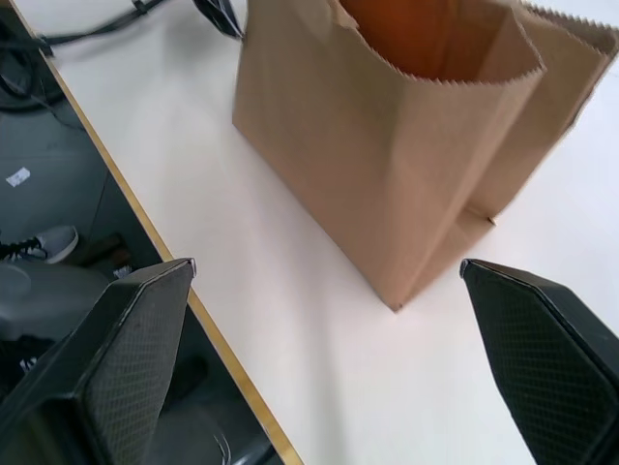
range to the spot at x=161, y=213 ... 0.26 m.
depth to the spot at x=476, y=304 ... 0.10 m.
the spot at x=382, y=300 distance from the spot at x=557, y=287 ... 0.16 m.
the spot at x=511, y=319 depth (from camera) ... 0.08 m.
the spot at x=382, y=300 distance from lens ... 0.23 m.
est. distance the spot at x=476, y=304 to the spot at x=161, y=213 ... 0.22 m.
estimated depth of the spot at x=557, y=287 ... 0.07 m.
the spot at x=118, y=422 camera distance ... 0.06 m.
